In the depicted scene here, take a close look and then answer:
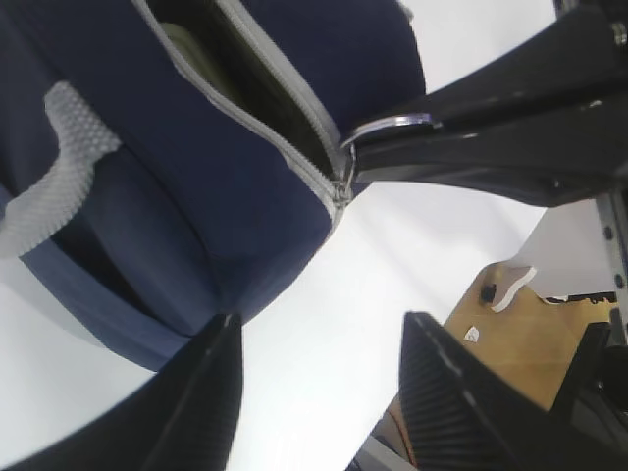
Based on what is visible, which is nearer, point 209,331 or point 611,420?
point 209,331

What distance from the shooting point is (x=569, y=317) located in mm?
2030

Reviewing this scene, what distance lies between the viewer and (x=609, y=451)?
66mm

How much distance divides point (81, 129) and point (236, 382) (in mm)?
75

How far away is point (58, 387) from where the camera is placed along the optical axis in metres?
0.293

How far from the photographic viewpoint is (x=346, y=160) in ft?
0.500

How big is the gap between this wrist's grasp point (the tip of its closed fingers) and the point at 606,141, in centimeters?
9.5

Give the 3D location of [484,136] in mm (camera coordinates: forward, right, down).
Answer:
(141, 49, -24)

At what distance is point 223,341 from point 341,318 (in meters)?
0.303

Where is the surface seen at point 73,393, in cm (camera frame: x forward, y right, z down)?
(29.5, -14.6, 10.5)

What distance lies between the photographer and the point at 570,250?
1641 mm

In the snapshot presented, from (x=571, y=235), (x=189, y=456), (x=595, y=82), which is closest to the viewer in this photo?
(x=189, y=456)

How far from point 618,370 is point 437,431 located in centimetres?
55.6

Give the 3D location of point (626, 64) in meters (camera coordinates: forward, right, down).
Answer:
(0.129, 0.083, -0.041)

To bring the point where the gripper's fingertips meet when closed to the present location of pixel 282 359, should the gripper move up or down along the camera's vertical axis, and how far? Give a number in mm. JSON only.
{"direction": "down", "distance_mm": 73}

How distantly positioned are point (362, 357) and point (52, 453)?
34.9 centimetres

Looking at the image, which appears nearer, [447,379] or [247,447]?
[447,379]

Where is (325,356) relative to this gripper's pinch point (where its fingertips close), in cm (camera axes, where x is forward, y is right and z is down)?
(25.8, 0.6, 7.5)

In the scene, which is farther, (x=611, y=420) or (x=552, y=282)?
(x=552, y=282)

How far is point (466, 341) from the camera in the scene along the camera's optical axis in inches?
69.10

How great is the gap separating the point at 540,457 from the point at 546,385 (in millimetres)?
2123

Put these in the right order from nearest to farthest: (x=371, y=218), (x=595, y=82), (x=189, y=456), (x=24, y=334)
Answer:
1. (x=189, y=456)
2. (x=595, y=82)
3. (x=24, y=334)
4. (x=371, y=218)

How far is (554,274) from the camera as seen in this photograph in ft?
5.837

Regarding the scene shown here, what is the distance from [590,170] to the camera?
0.136 metres

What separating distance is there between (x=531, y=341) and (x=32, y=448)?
6.371 feet

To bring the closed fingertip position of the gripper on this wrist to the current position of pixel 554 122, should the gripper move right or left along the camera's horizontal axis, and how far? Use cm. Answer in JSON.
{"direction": "right", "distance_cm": 6.5}

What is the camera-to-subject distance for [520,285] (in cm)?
182.5
